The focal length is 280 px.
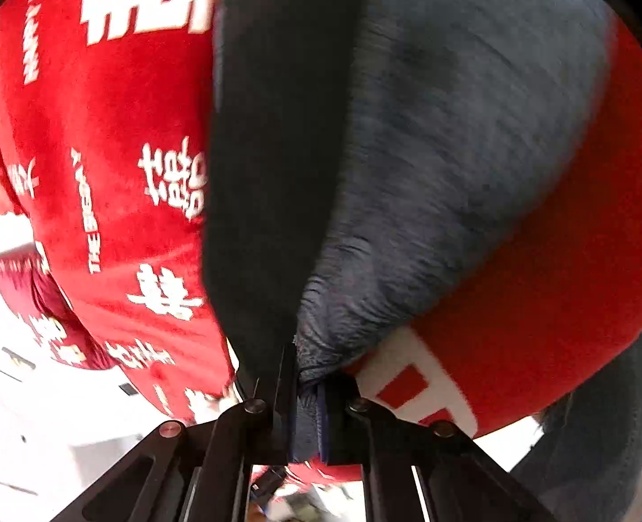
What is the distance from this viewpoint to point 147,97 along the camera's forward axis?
0.31 m

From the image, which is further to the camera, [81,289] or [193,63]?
[81,289]

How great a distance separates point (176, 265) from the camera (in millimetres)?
528

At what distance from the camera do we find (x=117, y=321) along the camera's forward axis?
2.025ft

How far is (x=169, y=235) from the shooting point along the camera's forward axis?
0.48 meters

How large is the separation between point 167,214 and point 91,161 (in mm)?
194

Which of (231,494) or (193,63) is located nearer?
(231,494)

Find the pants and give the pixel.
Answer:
[266, 178]

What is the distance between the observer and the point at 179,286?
1.849 feet

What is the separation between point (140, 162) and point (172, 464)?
1.583 ft

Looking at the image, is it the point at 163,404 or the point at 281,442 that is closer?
the point at 281,442

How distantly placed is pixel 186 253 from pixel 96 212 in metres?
0.22

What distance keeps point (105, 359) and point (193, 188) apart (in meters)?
0.80

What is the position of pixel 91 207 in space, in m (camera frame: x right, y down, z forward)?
(-0.461, -0.121, 0.410)

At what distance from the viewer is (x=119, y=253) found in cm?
48.4

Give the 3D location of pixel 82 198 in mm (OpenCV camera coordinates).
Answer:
(-474, -139, 392)

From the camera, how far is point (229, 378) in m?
0.87

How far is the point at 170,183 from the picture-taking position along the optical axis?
41.9cm
